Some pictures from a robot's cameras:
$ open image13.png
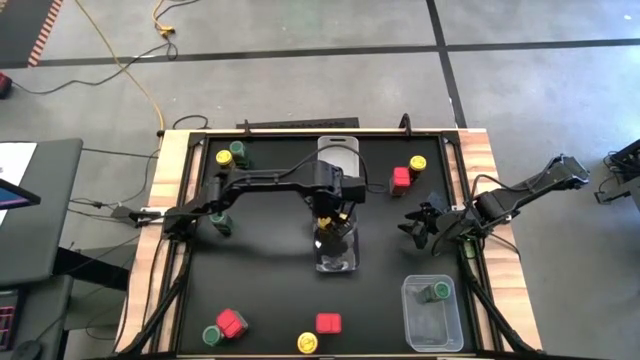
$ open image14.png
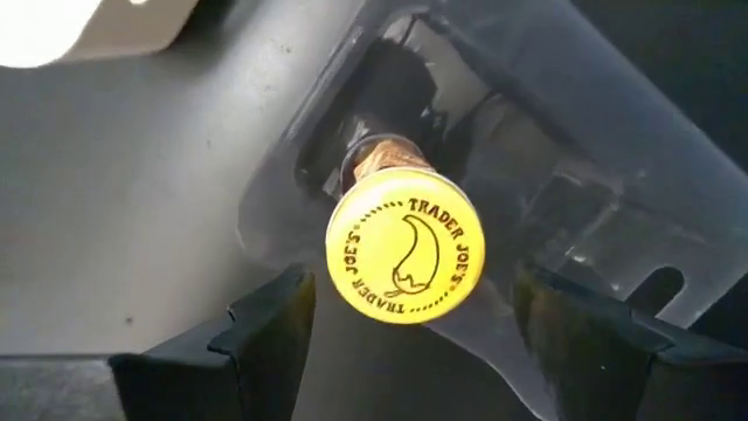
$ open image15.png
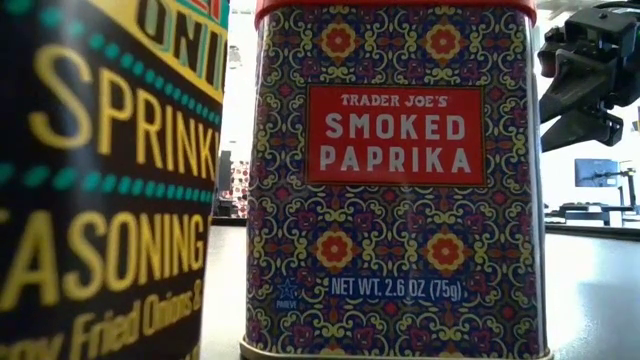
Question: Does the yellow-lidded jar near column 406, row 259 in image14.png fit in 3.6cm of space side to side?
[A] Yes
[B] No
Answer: B

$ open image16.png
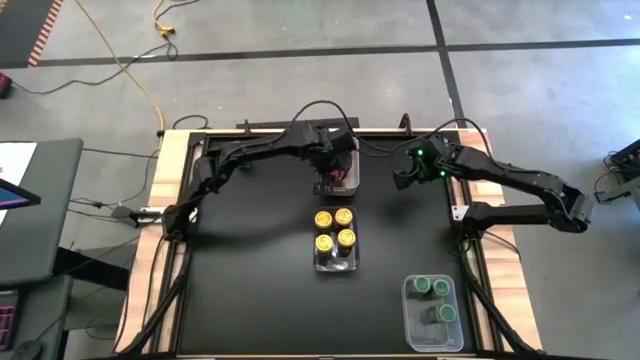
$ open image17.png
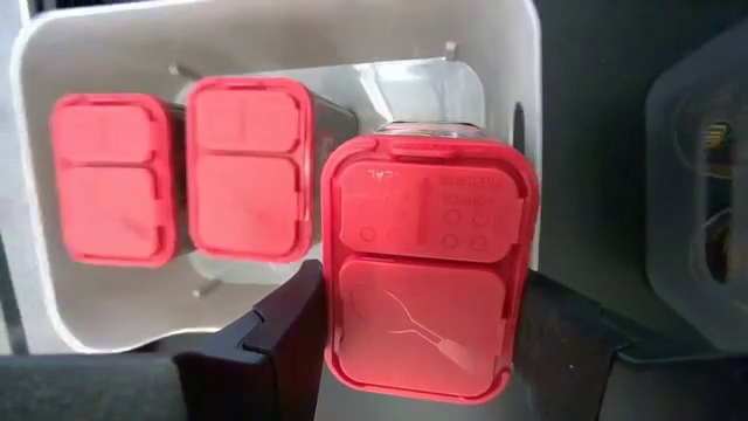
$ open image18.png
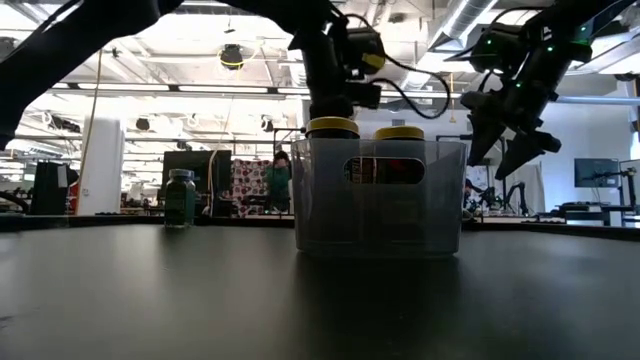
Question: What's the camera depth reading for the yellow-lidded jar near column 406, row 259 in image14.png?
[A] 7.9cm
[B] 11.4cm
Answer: B

